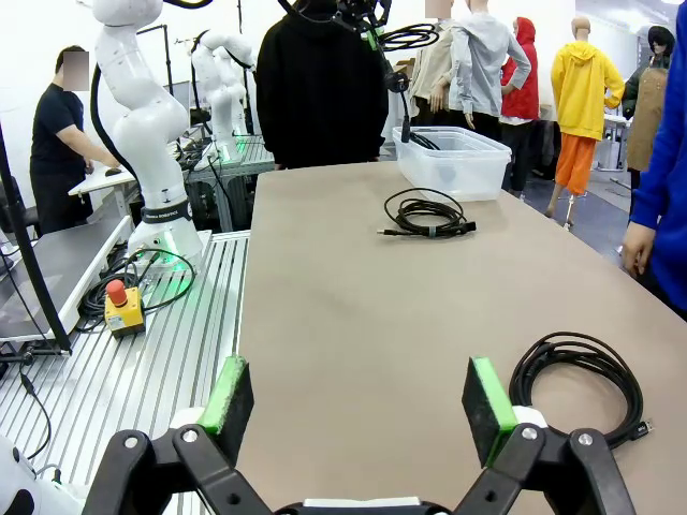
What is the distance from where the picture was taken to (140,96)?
70.8 cm

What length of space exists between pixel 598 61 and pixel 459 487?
294.6cm

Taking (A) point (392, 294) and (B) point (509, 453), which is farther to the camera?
(A) point (392, 294)

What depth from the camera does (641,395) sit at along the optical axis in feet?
0.946

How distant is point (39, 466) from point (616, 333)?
831 mm

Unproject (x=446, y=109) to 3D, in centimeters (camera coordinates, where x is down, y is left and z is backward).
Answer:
(-92.2, -57.8, -206.4)

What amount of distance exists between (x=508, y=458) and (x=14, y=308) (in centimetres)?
100.2

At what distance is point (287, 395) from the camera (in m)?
0.362

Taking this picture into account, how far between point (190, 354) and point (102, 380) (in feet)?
0.573

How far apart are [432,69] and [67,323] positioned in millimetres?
2228

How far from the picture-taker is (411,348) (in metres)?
0.415

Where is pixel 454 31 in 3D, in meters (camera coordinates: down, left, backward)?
(-1.254, -0.572, -1.719)

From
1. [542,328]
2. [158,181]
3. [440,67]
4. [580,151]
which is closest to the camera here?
[542,328]

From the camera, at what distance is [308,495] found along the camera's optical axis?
0.872ft

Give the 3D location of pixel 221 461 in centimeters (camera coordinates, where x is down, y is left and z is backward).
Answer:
(4.8, 3.1, -8.4)

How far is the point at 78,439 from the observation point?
44.8 cm

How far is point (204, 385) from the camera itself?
0.565m

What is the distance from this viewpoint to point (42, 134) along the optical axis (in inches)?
54.55

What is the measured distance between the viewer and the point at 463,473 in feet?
0.895

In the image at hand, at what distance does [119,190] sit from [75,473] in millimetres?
1718

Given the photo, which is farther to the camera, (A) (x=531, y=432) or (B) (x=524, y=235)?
(B) (x=524, y=235)

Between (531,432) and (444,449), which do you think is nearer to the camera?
(531,432)

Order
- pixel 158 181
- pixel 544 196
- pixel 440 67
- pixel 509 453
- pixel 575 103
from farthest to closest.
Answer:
pixel 544 196
pixel 575 103
pixel 440 67
pixel 158 181
pixel 509 453
